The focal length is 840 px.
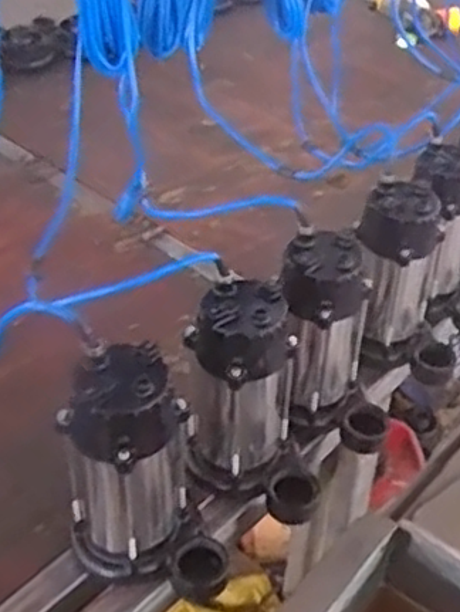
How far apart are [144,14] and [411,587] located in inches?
29.29

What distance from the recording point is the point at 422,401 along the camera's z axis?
79.45 inches

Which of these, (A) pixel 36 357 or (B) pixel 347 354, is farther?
(A) pixel 36 357

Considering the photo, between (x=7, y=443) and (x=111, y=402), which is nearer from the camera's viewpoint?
(x=111, y=402)

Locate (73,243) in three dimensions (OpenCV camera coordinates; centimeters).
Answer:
(-23.1, -9.4, 127.0)

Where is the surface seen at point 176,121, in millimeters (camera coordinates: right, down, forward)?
(-103, -362, 1637)

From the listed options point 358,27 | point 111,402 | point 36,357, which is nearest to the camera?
point 111,402

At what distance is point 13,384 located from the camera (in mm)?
1055

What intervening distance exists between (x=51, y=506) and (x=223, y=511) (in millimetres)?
179

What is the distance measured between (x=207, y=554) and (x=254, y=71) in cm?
116.9

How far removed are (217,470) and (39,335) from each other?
33.1 centimetres

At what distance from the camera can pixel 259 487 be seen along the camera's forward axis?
92.4 centimetres

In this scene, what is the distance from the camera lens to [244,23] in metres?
1.805

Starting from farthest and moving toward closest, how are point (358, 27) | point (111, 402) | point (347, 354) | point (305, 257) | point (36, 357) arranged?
point (358, 27) → point (36, 357) → point (347, 354) → point (305, 257) → point (111, 402)

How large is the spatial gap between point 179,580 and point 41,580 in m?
0.137

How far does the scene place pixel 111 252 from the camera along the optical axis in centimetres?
127.3

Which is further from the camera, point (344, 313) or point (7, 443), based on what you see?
point (7, 443)

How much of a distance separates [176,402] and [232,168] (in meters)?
0.763

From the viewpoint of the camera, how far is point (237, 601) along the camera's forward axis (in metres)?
1.479

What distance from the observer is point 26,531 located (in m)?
0.890

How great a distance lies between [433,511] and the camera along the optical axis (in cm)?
182.9

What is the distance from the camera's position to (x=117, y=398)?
2.338ft

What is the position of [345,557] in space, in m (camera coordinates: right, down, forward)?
(0.119, 0.255, 0.864)
